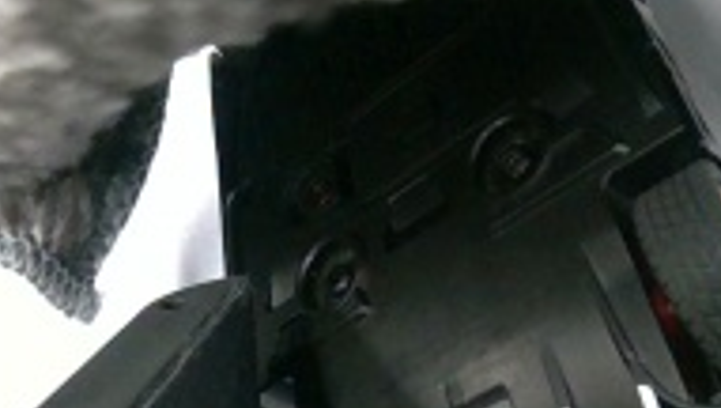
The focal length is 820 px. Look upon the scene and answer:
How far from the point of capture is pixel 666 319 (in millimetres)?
73

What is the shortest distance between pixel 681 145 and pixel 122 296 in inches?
4.31

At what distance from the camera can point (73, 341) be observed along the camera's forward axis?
15.4cm

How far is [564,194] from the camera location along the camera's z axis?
8.3 centimetres

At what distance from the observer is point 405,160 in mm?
100

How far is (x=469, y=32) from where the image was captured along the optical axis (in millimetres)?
105

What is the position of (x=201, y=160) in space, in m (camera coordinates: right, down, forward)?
(-0.030, -0.008, 0.167)

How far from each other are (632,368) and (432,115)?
0.135 feet

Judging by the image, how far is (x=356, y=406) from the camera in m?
0.090

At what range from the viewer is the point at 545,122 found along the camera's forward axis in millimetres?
88

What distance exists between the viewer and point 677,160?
0.258 feet

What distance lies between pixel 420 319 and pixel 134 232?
0.297 feet

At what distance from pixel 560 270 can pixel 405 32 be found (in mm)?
43

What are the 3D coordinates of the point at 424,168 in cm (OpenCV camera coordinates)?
(0.8, -0.4, 9.7)

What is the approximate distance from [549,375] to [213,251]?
0.289 ft

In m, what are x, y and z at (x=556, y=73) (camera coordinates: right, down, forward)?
(0.022, -0.014, 0.090)

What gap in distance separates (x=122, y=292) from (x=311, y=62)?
0.204 feet

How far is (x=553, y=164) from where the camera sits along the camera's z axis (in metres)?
0.085
